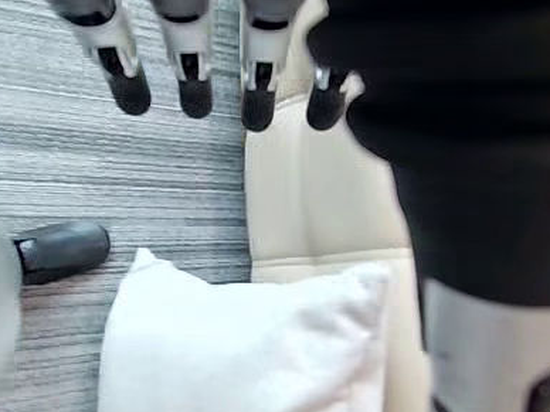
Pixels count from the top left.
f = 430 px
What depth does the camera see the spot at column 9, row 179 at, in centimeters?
Approx. 55.2cm.
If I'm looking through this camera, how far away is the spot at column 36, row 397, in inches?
Approx. 21.1in.
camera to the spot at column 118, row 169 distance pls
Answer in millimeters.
Approx. 614mm.
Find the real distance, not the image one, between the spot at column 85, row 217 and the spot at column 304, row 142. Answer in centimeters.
Approx. 32.1cm.
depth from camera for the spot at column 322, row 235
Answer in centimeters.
Approx. 47.6cm.
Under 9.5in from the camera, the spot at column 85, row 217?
No.
